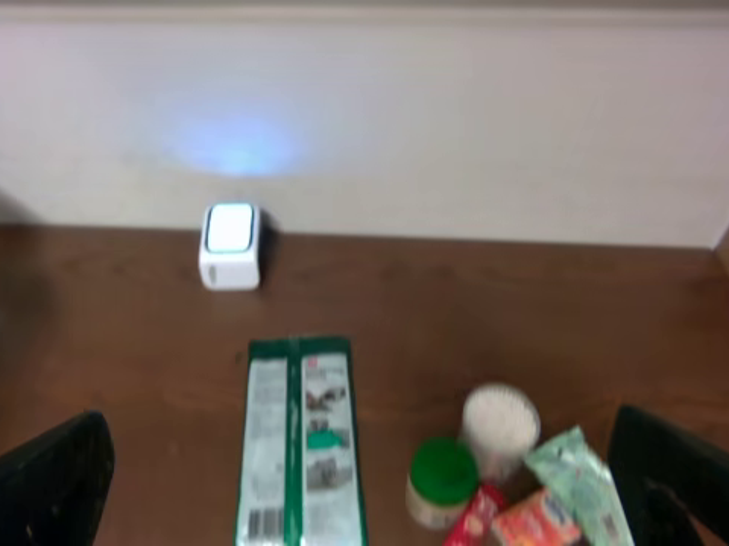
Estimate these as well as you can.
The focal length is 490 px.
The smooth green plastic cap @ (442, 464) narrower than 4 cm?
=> no
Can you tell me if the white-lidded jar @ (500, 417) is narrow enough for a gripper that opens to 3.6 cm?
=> no
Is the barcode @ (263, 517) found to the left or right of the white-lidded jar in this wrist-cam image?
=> left
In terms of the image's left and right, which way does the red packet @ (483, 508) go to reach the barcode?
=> left
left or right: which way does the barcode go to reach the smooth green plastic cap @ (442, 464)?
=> right
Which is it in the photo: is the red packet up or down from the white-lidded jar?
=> down
